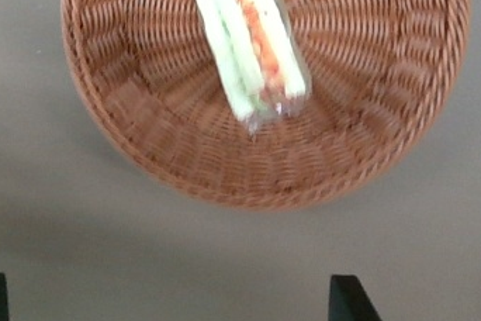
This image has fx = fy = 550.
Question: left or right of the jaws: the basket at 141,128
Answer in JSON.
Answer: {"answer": "left"}

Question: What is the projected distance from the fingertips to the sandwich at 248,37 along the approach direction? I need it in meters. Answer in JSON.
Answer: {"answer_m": 0.204}

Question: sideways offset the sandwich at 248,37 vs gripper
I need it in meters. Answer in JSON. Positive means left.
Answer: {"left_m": -0.036}

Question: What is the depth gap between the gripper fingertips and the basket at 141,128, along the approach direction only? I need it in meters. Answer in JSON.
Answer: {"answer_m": 0.281}

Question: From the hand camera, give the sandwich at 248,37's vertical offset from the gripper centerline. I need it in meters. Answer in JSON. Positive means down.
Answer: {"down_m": -0.065}

